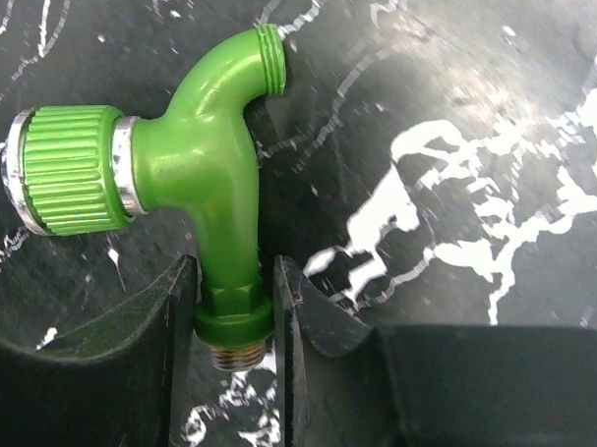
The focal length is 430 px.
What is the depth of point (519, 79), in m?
0.119
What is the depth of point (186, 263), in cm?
13.5
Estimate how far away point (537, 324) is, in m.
0.135
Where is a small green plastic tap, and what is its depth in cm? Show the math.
Location: (103, 166)
Endpoints: (6, 184), (258, 197)
Size in pixels = √((258 − 6)² + (197 − 184)²) = 252 px
True size ≈ 7.3 cm
Depth = focal length × true size ÷ size in pixels = 430 × 7.3 ÷ 252 = 12.5 cm
